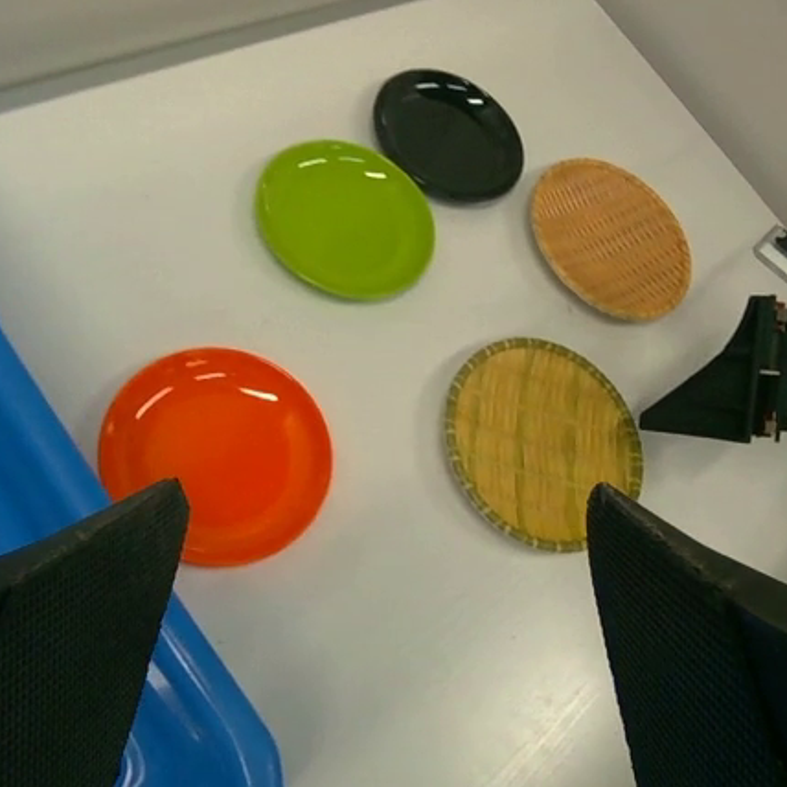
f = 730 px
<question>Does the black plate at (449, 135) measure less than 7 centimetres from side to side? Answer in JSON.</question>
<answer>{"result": false}</answer>
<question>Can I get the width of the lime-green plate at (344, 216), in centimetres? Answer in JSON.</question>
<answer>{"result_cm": 15.1}</answer>
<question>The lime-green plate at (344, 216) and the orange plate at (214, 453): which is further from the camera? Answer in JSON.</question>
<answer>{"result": "lime-green plate"}</answer>
